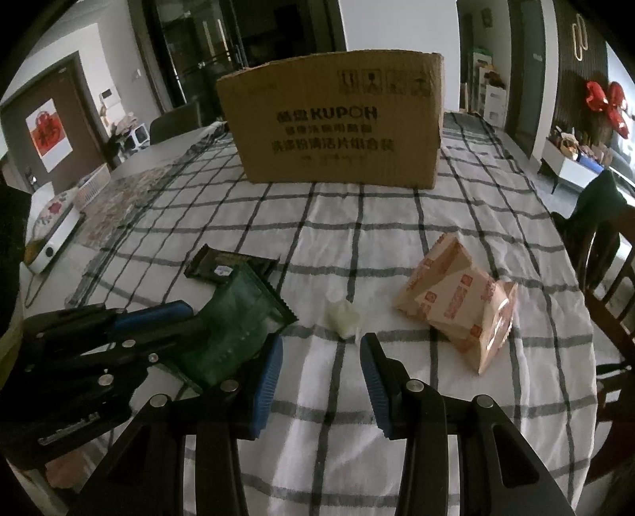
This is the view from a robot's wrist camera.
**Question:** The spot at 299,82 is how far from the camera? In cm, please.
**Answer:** The spot at 299,82 sits about 17.6 cm away.

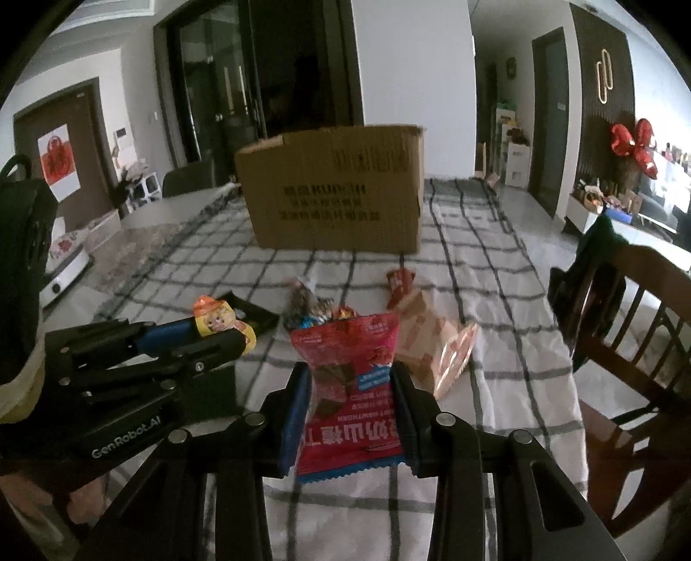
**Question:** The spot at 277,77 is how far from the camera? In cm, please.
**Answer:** The spot at 277,77 sits about 121.2 cm away.

